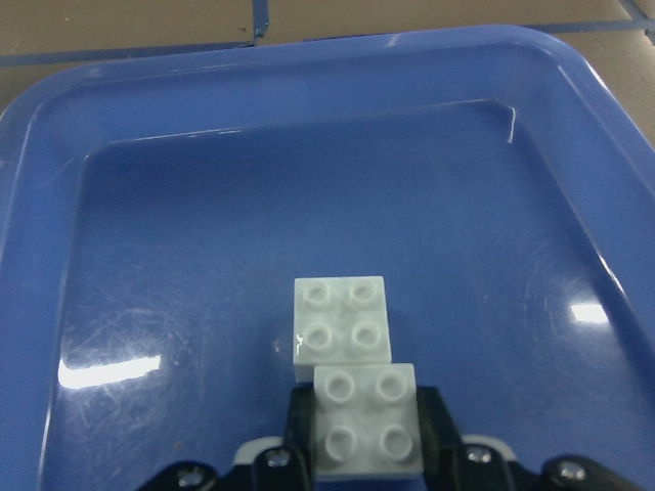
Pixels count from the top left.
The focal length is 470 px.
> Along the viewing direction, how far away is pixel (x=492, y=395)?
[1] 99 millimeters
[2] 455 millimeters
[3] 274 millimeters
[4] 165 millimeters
4
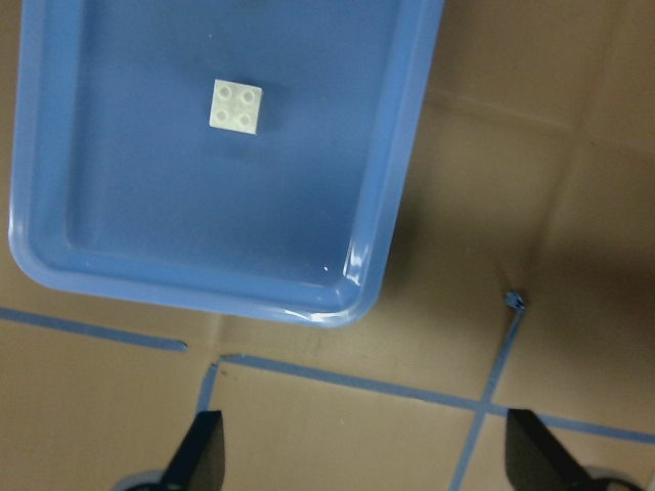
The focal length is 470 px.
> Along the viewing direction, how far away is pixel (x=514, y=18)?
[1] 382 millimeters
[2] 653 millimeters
1
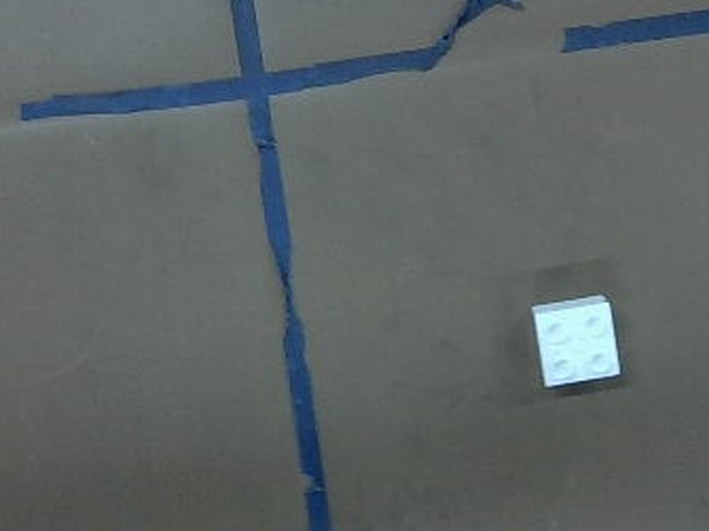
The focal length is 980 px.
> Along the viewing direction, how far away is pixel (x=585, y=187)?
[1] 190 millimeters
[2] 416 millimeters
2
